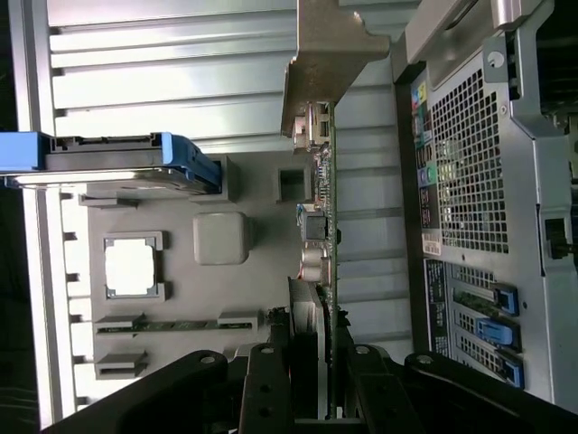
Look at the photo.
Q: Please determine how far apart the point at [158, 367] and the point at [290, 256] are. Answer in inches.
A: approx. 6.4 in
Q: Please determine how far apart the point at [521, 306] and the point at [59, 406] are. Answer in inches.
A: approx. 15.9 in
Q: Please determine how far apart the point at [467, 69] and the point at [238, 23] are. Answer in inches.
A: approx. 8.6 in
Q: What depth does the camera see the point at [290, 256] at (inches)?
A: approx. 13.3 in
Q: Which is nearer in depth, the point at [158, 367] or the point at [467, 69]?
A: the point at [467, 69]
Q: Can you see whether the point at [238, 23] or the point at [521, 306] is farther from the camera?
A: the point at [238, 23]
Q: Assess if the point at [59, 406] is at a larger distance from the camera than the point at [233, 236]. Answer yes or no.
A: yes
